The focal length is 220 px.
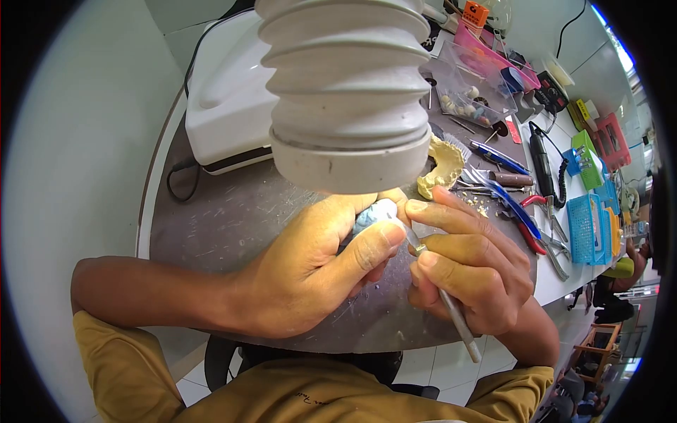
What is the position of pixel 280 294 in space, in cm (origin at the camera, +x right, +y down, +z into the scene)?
(-2.9, 3.8, 10.5)

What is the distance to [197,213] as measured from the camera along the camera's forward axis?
0.175 meters

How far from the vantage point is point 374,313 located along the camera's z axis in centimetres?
17.7

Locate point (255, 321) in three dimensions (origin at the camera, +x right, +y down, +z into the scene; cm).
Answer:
(-4.5, 5.7, 10.6)

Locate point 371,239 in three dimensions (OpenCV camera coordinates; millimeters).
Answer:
(19, 10, 114)

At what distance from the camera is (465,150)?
7.85 inches

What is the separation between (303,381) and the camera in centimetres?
26.9

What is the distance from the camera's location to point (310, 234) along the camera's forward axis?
110 millimetres

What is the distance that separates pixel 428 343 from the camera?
17.5 cm

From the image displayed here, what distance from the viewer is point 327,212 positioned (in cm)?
11.5

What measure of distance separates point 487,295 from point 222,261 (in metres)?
0.193

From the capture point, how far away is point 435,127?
0.216 meters

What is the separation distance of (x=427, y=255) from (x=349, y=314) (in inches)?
3.78

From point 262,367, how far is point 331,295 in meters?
0.350

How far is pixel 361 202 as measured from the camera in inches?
4.82

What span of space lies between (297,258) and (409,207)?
72 mm
